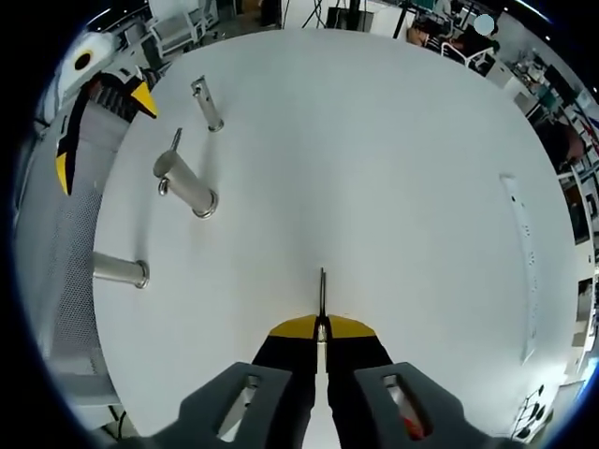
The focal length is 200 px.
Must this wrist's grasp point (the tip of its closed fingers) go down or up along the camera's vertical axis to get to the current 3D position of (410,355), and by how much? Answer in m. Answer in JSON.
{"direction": "down", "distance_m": 0.043}

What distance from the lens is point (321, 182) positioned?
16.3cm

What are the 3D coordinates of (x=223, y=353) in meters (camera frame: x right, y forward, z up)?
(-0.069, 0.120, -0.096)

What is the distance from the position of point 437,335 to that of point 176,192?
0.231 metres

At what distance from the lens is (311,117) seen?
184mm

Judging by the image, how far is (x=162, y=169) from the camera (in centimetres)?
8.8

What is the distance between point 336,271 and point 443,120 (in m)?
0.256

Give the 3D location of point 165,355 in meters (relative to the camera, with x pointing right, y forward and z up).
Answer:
(-0.131, 0.112, -0.114)

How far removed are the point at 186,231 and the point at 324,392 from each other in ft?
0.568

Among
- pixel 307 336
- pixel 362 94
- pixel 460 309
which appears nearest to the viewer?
pixel 307 336

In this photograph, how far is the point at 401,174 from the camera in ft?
0.557

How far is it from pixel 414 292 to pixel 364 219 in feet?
0.241

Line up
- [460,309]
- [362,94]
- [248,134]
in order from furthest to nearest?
1. [362,94]
2. [248,134]
3. [460,309]

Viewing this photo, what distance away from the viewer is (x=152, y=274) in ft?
0.436

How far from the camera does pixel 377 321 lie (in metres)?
0.133

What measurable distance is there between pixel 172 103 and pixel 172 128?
7.3cm

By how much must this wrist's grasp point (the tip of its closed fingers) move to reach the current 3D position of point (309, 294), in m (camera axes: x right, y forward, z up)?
(-0.006, 0.012, 0.015)

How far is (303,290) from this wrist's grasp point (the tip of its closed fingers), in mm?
24

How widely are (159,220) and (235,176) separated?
0.087 metres

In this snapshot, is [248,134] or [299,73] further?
[299,73]

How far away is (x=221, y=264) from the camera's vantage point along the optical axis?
140mm

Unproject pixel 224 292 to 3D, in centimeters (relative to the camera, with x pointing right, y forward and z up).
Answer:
(-6.7, 13.5, -4.8)

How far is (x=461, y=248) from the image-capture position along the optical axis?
153 millimetres

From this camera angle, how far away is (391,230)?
0.505ft

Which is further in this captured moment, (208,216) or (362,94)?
(362,94)

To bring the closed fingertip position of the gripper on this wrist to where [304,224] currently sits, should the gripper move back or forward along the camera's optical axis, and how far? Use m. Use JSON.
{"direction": "forward", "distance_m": 0.027}

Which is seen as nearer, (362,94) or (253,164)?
(253,164)
